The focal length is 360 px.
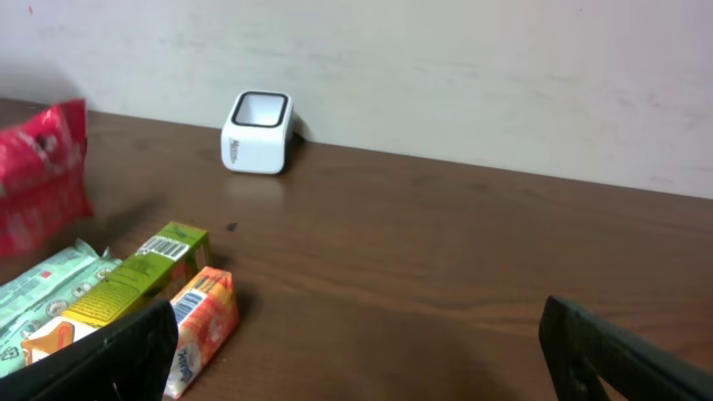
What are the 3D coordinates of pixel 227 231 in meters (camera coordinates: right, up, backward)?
(-0.137, -0.035, -0.393)

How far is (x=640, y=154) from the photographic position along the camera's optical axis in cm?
53.6

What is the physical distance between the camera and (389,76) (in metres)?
0.55

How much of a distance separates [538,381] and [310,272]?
20.7cm

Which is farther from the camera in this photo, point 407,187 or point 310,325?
point 407,187

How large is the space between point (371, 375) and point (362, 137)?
417 millimetres

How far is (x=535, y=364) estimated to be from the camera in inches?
10.88

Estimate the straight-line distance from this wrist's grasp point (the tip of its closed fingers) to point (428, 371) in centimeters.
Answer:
20.2

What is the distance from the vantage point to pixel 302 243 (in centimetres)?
38.4

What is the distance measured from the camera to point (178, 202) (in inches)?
17.10

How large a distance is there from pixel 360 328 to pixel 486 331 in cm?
10.6

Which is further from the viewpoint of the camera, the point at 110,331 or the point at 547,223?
the point at 547,223

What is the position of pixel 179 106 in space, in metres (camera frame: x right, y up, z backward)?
(-0.310, 0.166, -0.643)

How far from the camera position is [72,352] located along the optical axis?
0.209 ft

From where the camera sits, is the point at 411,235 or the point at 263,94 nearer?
the point at 411,235

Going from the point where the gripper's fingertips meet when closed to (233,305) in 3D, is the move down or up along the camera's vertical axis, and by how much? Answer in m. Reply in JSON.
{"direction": "down", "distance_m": 0.046}

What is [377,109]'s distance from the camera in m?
0.58

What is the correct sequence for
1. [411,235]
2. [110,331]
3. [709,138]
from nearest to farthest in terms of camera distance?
1. [110,331]
2. [411,235]
3. [709,138]

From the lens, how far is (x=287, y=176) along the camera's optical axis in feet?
1.67

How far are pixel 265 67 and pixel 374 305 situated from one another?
0.43 meters

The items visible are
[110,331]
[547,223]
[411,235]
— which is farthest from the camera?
[547,223]

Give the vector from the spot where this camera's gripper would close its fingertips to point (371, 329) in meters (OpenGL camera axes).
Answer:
(0.015, -0.072, -0.201)

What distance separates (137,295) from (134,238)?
0.16 metres

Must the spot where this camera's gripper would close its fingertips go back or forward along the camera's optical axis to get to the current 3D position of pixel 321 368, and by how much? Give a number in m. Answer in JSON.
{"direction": "forward", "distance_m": 0.167}

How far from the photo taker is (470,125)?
0.56 m

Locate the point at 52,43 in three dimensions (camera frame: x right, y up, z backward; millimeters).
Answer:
(-530, 274, -632)

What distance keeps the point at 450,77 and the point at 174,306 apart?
0.47 meters
